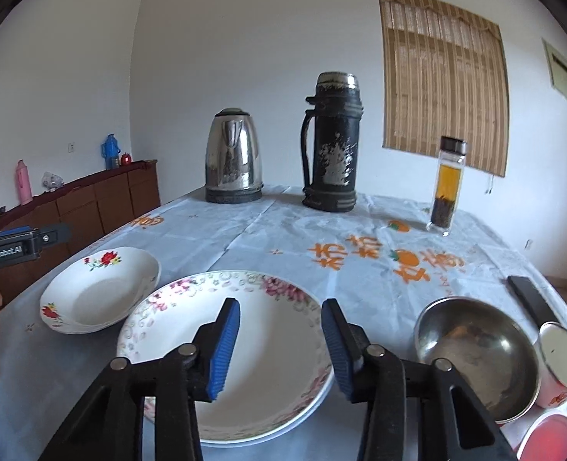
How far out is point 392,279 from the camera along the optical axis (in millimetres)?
299

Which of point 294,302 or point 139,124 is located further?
point 139,124

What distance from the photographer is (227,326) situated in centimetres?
9.2

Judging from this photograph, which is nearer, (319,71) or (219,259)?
(219,259)

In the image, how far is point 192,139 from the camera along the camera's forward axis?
2.008 metres

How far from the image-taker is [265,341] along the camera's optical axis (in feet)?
0.648

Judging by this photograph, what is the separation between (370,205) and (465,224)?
0.978 ft

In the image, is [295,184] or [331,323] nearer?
[331,323]

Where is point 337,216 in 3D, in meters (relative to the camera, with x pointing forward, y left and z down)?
(0.525, -0.122, -0.033)

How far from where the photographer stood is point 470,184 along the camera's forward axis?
4.846ft

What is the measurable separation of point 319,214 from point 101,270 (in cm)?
44.8

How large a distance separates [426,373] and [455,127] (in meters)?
2.062

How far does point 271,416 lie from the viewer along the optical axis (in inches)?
4.91

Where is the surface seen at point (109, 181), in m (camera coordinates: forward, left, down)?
(1.657, 1.531, -0.460)

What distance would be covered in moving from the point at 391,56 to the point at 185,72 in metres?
1.823

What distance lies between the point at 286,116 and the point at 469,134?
59.73 inches

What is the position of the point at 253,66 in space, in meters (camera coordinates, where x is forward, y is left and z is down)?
(1.611, 0.242, -1.361)

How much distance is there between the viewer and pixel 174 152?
211.3 centimetres

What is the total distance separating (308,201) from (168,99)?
2185 millimetres

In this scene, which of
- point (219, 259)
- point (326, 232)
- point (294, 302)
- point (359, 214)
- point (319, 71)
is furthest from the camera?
point (319, 71)

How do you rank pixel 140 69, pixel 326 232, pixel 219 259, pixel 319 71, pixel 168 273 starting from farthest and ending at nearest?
pixel 140 69 → pixel 319 71 → pixel 326 232 → pixel 219 259 → pixel 168 273

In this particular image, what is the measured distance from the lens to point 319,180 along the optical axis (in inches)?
21.28

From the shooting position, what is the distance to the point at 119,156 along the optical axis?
2.082 m
